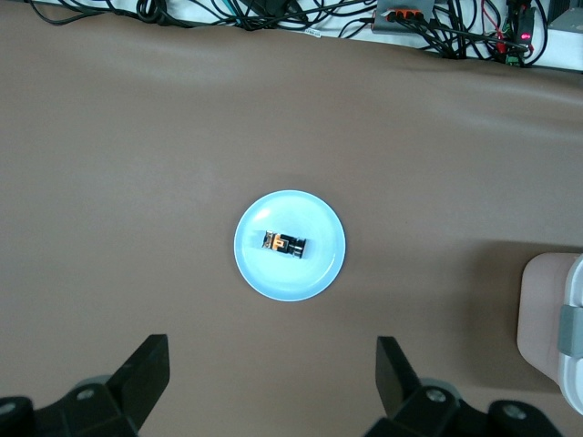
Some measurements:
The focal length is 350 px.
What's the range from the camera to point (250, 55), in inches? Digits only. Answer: 24.1
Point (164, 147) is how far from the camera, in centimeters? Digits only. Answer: 61.1
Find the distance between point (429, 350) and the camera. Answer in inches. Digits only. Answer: 24.0
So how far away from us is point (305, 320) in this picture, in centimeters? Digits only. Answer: 61.0
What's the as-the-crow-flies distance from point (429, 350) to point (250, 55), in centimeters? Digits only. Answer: 59.9
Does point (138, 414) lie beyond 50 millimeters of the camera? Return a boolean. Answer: true
